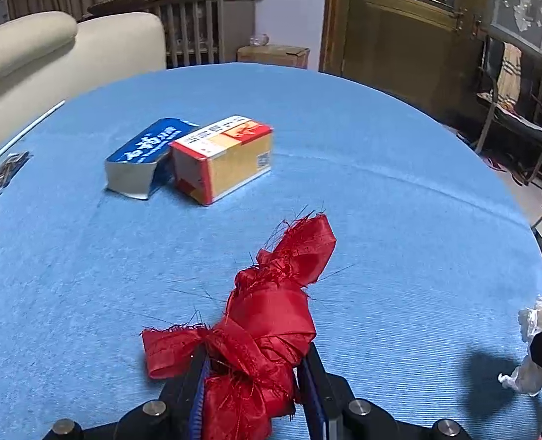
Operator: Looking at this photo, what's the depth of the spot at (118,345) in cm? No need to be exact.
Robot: 16 cm.
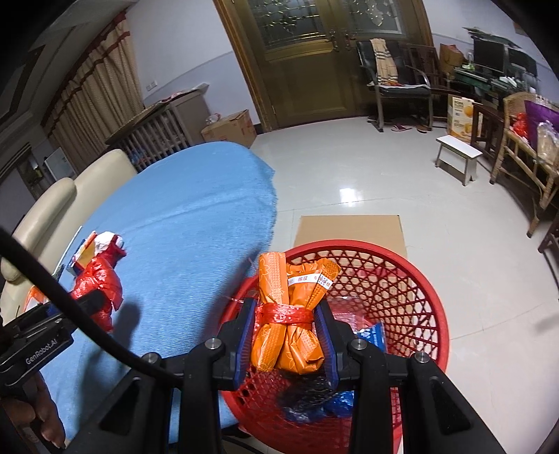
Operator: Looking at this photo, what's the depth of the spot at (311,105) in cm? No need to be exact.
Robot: 211 cm.
